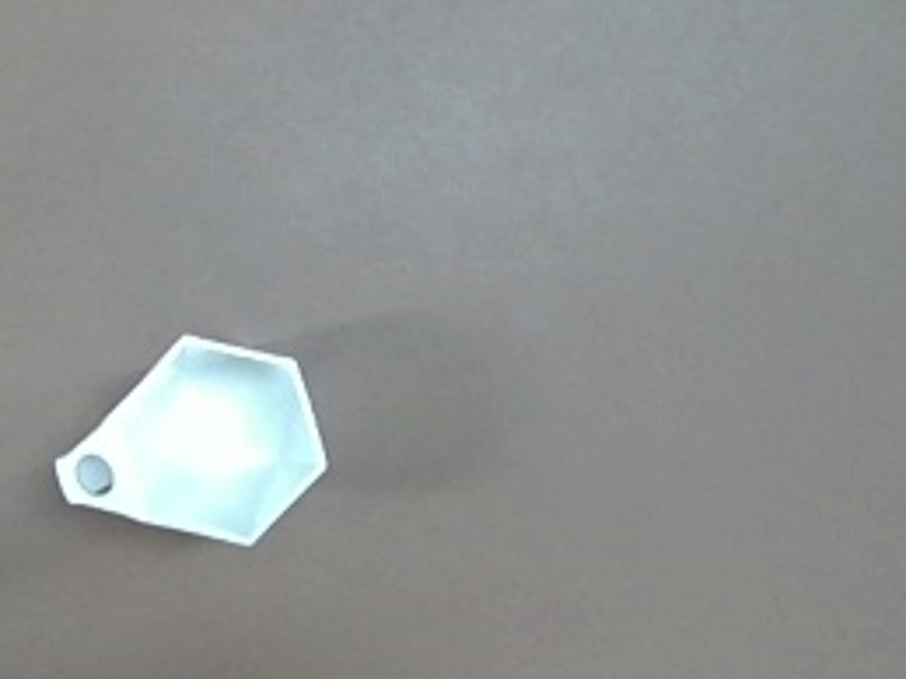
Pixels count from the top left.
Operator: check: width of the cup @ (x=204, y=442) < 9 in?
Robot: yes
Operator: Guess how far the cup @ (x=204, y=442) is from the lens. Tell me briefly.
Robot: The camera is 24.8 in from the cup @ (x=204, y=442).
